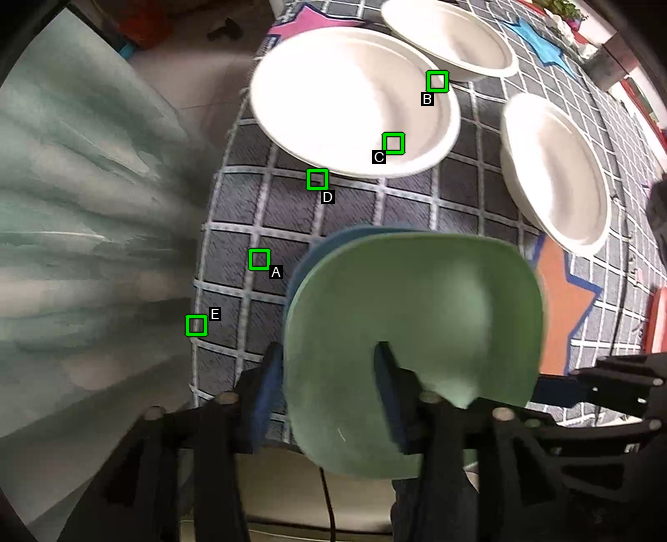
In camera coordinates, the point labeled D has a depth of 7.3 inches.
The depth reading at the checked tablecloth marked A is 7.5 inches.
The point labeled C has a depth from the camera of 7.1 inches.
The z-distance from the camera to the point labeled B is 6.4 inches.
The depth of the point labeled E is 7.7 inches.
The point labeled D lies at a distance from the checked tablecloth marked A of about 3.0 inches.
